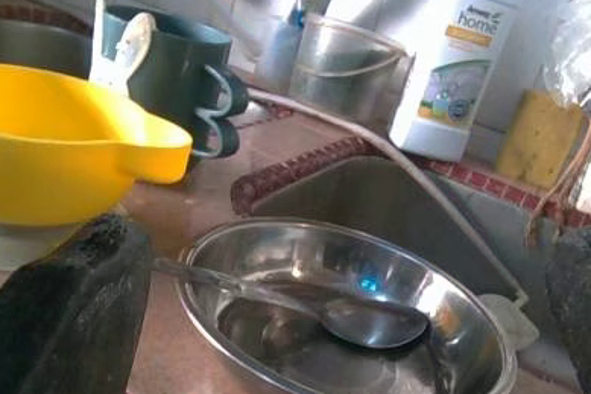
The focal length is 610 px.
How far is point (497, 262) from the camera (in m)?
0.625
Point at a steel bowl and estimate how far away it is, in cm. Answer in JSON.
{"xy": [290, 362], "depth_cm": 27.5}
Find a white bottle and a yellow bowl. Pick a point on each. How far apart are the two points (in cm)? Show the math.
White bottle: at (473, 23), depth ≈ 58.9 cm
Yellow bowl: at (14, 145), depth ≈ 23.6 cm
Difference in the image plane ≈ 31.6 cm
Depth difference = 58.9 - 23.6 = 35.3 cm
Total distance = √(difference in the image plane² + depth difference²) = √(31.6² + 35.3²) = 47.4 cm
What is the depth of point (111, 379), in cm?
8.1
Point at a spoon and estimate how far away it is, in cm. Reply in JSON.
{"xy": [365, 321], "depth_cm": 30.0}
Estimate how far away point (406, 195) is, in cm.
64.4
